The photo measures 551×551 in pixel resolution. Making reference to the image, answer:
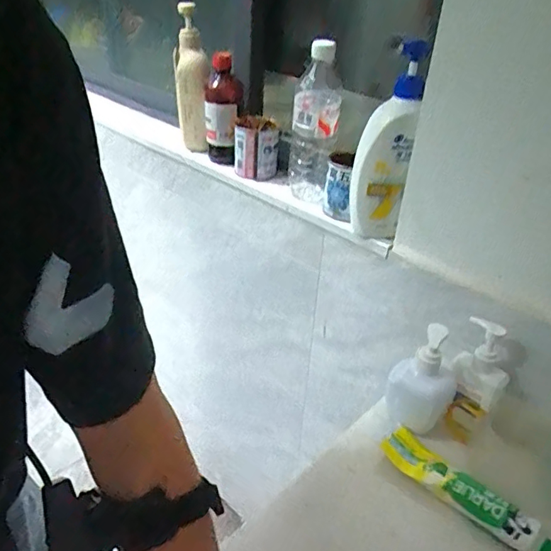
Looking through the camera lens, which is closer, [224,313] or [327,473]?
[327,473]

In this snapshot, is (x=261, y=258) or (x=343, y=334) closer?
(x=343, y=334)

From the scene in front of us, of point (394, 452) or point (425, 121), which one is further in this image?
point (425, 121)

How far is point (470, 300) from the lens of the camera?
0.597m

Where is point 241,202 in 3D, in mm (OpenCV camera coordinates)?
(-58, -125, 853)

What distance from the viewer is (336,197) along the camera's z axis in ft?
2.329

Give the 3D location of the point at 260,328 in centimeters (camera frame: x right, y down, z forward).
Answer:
(-2.9, 10.1, 93.7)

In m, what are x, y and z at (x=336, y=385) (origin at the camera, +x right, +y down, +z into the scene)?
(0.103, 0.187, 0.841)

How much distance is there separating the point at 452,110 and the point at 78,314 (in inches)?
26.12

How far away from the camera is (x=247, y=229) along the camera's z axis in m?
0.872

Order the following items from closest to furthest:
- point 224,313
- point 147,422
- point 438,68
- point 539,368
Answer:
point 147,422, point 539,368, point 438,68, point 224,313

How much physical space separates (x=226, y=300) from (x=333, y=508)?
505mm

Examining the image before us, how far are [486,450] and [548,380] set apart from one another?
11.3cm

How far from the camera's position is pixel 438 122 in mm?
807

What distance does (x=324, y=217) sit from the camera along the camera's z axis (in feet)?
2.428

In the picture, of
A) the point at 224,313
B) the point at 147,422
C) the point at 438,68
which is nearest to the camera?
the point at 147,422

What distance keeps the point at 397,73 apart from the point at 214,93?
35.3 centimetres

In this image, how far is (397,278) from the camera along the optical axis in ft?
2.168

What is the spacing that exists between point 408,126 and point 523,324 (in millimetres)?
267

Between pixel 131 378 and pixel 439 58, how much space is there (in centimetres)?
61.7

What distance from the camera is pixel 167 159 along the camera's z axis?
93.9 cm

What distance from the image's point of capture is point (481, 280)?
1.963 feet

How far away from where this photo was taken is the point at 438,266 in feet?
2.072
